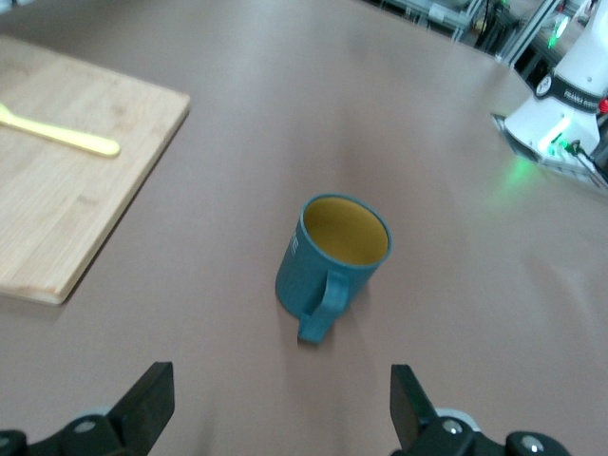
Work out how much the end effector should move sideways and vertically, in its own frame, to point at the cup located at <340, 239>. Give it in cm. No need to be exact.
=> 4 cm right, 4 cm up.
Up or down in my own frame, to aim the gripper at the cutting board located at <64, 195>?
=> Up.
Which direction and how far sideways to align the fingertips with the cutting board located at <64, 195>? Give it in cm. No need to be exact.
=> 21 cm left.
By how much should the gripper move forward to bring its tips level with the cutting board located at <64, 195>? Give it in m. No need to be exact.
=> 0.18 m.
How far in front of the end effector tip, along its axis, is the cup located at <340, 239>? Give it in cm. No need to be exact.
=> 18 cm.
